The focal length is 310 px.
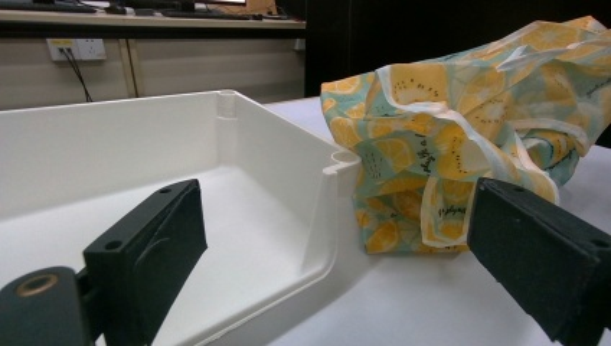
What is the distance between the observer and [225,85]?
1.734 meters

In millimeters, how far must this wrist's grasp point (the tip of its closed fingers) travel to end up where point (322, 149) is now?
113

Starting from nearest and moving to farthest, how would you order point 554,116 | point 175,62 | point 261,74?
point 554,116, point 175,62, point 261,74

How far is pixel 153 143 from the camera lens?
294 millimetres

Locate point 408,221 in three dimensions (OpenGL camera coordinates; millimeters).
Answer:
(76, -36, -232)

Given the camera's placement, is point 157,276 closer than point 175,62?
Yes

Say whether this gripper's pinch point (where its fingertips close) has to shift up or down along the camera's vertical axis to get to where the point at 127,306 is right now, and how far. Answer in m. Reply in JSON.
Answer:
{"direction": "down", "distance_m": 0.020}

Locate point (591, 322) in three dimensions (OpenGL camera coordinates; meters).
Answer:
(0.057, -0.030, -0.062)

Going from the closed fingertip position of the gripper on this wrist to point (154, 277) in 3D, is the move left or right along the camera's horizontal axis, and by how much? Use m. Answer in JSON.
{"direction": "left", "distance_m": 0.044}

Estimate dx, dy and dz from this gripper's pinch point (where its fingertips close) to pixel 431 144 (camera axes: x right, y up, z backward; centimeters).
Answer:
(4.9, 2.1, -3.3)

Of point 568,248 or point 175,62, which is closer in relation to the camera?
point 568,248

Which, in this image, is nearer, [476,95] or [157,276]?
[157,276]

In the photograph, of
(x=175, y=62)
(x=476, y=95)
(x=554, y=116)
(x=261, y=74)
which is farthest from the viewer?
(x=261, y=74)

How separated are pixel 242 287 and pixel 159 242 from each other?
14.9 cm

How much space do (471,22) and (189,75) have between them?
1.301m

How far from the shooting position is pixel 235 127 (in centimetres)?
32.2

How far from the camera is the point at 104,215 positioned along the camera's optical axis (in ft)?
0.851

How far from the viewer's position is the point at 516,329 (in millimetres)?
192

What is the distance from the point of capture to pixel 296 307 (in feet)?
0.642

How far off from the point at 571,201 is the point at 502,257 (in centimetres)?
34.5

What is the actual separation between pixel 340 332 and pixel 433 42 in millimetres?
1512

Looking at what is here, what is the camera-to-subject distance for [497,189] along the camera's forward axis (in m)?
0.086

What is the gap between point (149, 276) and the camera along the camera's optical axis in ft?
0.225

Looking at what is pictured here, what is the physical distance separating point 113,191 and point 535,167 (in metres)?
0.335

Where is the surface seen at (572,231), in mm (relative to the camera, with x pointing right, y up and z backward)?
(57, -12, -66)

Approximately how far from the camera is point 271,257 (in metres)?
0.233

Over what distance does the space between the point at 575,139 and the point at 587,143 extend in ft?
0.046
